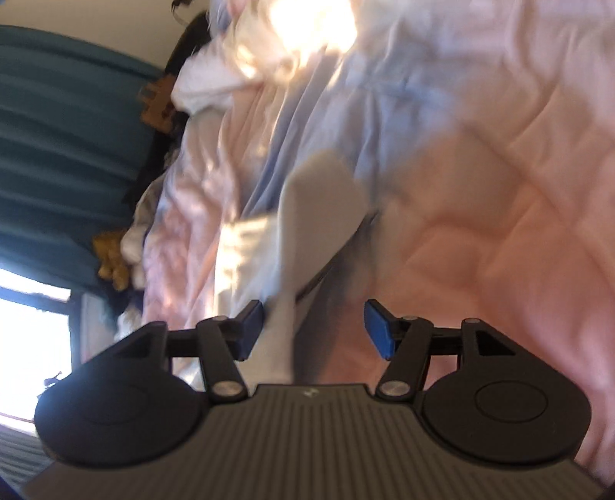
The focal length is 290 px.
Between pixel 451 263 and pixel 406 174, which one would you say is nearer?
pixel 451 263

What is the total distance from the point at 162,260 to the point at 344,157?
0.400 m

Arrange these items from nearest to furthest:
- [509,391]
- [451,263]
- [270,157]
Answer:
1. [509,391]
2. [451,263]
3. [270,157]

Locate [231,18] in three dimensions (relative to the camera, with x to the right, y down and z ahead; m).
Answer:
(-0.183, -0.492, 0.480)

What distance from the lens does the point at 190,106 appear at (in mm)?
590

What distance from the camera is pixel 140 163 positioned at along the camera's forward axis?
4.602ft

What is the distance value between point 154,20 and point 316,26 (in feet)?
4.967

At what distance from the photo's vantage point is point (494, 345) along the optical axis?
0.237 feet

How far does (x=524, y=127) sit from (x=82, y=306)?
1.847 meters

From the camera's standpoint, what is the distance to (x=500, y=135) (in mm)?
139

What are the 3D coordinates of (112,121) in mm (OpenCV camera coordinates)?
(-1186, -698, 1281)

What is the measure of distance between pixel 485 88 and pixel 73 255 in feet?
5.326

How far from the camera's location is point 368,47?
0.232 metres

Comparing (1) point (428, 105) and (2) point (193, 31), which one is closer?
(1) point (428, 105)

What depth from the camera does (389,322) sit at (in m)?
0.099

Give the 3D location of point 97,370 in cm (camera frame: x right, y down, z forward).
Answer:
(-5.5, 3.4, 5.2)

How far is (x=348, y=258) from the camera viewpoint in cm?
21.1

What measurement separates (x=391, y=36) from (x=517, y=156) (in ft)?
0.544

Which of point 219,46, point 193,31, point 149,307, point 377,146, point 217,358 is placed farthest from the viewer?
point 193,31

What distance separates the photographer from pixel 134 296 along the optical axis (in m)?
0.975

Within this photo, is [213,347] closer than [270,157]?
Yes

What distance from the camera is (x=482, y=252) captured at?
0.468ft

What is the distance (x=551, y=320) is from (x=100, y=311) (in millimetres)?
1773
